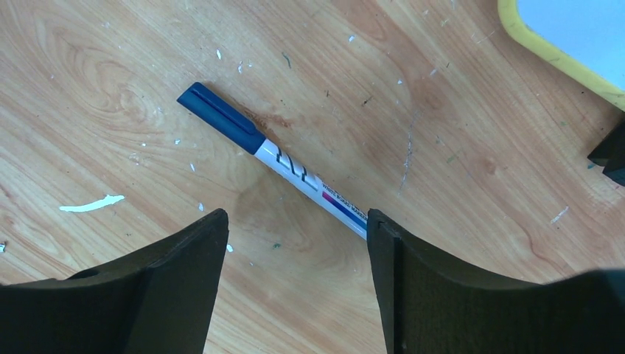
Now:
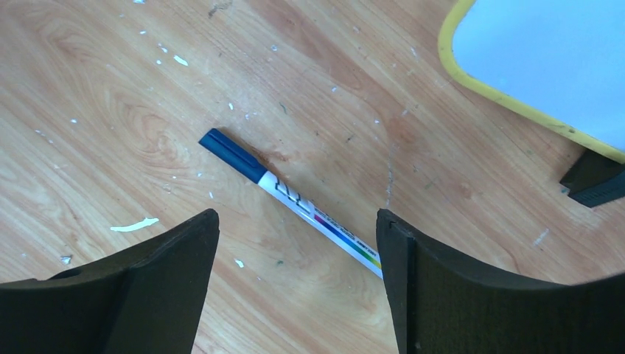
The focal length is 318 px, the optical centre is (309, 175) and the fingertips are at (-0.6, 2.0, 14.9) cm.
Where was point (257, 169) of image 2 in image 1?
[254, 136]
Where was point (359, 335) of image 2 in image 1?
[361, 319]
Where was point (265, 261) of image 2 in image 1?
[259, 244]
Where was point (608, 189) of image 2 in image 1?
out of view
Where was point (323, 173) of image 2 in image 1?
[333, 143]
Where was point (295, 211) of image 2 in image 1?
[298, 187]
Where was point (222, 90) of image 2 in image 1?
[207, 32]
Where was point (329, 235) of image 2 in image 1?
[337, 215]
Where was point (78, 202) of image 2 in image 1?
[10, 175]
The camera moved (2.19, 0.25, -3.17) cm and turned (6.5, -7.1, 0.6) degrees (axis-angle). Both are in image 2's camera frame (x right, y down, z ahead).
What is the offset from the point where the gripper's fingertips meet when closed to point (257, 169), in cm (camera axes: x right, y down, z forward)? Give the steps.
In image 1: (254, 136)
Lens distortion: small
With the camera's turn undone = (254, 136) rotated by (-6.5, 7.1, -0.6) degrees = (294, 173)
Parallax in x = 294 - 257 = 37 px
Pixels from centre = 294 - 309 = -15 px
Depth = (focal length * move right - pixels from centre * move ahead) / parallax = (318 * 2.19 - (-15) * (-3.17)) / 37 = (696.42 - 47.55) / 37 = 648.87 / 37 = 17.5 cm
Right of the camera = (x - centre x) * depth / focal length = (257 - 309) * 17.5 / 318 = -2.9 cm
Down from the camera = (y - centre y) * depth / focal length = (169 - 175) * 17.5 / 318 = -0.3 cm
From the fingertips = (right, down, depth) - fingertips = (-2.9, -0.3, 17.5) - (-0.6, 2.0, 14.9) = (-2.3, -2.3, 2.6) cm
Would the fingertips close on that exact spot? no
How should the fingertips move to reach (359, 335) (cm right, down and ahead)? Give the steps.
In image 1: (361, 319)
Lens distortion: small
With the camera's turn undone = (361, 319) rotated by (-6.5, 7.1, -0.6) degrees = (409, 370)
Parallax in x = 409 - 359 = 50 px
Pixels from centre = 409 - 309 = 100 px
Depth = (focal length * move right - pixels from centre * move ahead) / parallax = (318 * 2.19 - 100 * (-3.17)) / 50 = (696.42 - (-317)) / 50 = 1013.42 / 50 = 20.3 cm
Right of the camera = (x - centre x) * depth / focal length = (359 - 309) * 20.3 / 318 = 3.2 cm
Down from the camera = (y - centre y) * depth / focal length = (335 - 175) * 20.3 / 318 = 10.2 cm
From the fingertips = (right, down, depth) - fingertips = (3.2, 10.2, 20.3) - (-0.6, 2.0, 14.9) = (3.8, 8.2, 5.4) cm
Would the fingertips close on that exact spot? no
